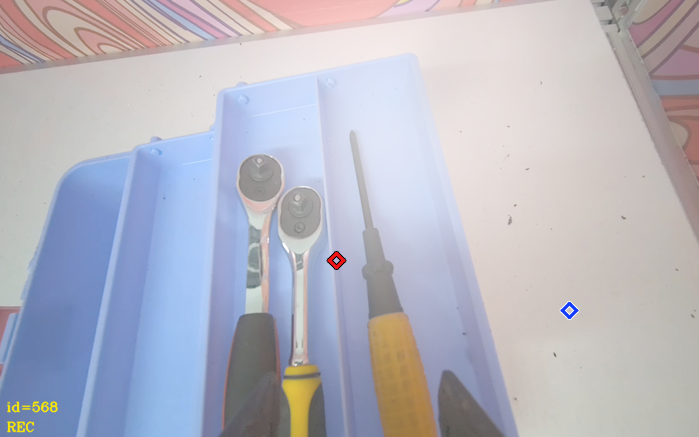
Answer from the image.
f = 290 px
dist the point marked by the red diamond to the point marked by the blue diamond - 203 millimeters
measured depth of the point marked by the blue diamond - 224 millimeters
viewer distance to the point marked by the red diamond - 144 millimeters
